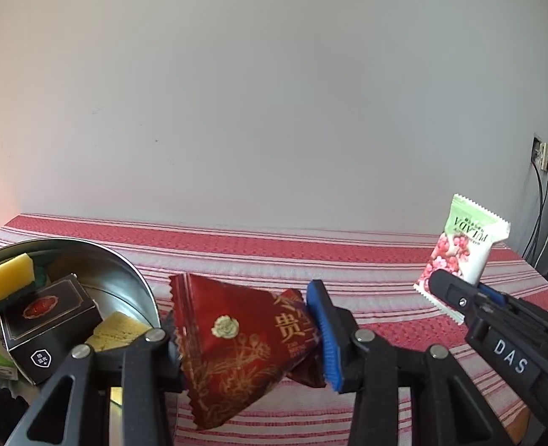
Input: How much distance separates the camera from the dark red snack packet near (237, 346)? Roughly is fine.
Output: roughly 0.07 metres
Input: Of the point at (344, 337) and the black box near (50, 316), which lies nearer to the camera?
Output: the point at (344, 337)
Input: Say the depth of the point at (266, 360). Roughly is fine.
Output: roughly 0.08 metres
Input: Ranking the point at (412, 232) and the point at (167, 80) by distance from the camera, which comes out farther?
Output: the point at (412, 232)
Input: How far from the camera would you say the point at (320, 20) is? Roughly is fine.
Output: roughly 0.29 metres
